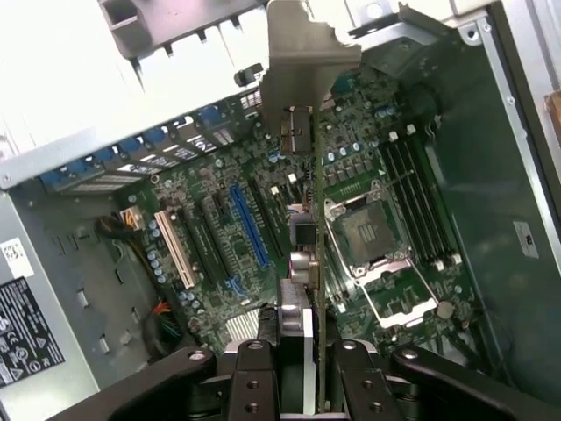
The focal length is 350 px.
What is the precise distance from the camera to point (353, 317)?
1.254 ft

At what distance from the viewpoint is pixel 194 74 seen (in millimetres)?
379

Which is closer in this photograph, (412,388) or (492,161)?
(412,388)

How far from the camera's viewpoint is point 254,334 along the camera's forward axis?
1.224 feet

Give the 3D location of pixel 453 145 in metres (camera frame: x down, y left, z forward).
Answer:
(-0.064, -0.160, 0.316)

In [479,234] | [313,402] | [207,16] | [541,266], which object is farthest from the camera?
[207,16]

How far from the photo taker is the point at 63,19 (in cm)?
37.0

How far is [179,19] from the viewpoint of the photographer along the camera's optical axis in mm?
370

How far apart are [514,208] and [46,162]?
0.332 meters

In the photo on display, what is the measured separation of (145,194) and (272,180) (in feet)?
0.447

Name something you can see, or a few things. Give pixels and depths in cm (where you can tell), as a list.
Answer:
- gpu (301, 250)
- bracket (298, 61)
- open processor socket (367, 232): 37.5 cm

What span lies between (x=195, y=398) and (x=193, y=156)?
11.16 inches

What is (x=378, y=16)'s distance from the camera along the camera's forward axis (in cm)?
23.2

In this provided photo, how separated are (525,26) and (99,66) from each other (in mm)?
390

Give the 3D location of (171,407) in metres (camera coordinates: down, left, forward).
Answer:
(0.050, 0.028, 0.089)

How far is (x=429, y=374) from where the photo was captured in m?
0.091

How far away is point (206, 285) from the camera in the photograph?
1.228 feet

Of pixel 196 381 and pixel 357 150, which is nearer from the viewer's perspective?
pixel 196 381
